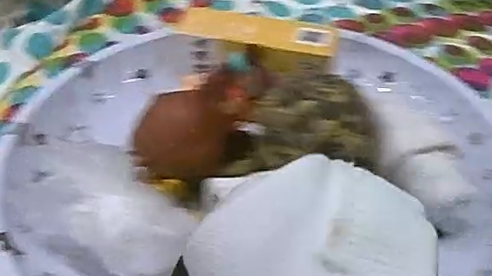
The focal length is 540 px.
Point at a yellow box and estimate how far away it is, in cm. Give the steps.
Location: (290, 46)
Endpoints: (174, 29), (334, 53)
Size in pixels = √((334 - 174)² + (53 - 29)²) = 162 px
True size ≈ 8.5 cm
Depth = focal length · true size / size in pixels = 540 · 8.5 / 162 = 28.3 cm
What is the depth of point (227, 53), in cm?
27.1
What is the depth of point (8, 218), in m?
0.198
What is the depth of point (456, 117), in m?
0.289
